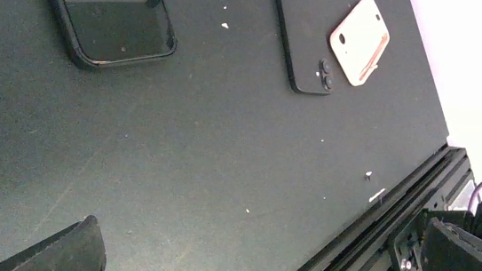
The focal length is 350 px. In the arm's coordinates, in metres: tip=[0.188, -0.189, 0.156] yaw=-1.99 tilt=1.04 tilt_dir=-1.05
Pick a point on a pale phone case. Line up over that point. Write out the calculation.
Pale phone case: pixel (359, 40)
Going straight down, the gripper lands at: (81, 237)
Error right in the picture ~ 0.314 m
Error up in the picture ~ 0.256 m
Picture right, in the arm's axes = (cos(yaw), sin(yaw)) = (cos(-1.99), sin(-1.99)) = (-0.407, -0.913)
Picture up, in the arm's axes = (-sin(yaw), cos(yaw)) = (0.913, -0.407)
Move = error right * picture right + error up * picture up = 0.314 * (-0.407, -0.913) + 0.256 * (0.913, -0.407) = (0.106, -0.391) m
New position = tip + move = (0.188, -0.189) + (0.106, -0.391) = (0.294, -0.580) m
Length of the move = sqrt(0.106**2 + (-0.391)**2) = 0.405 m
Lined up to begin with (within 0.02 m)? 0.405 >= 0.02, so no
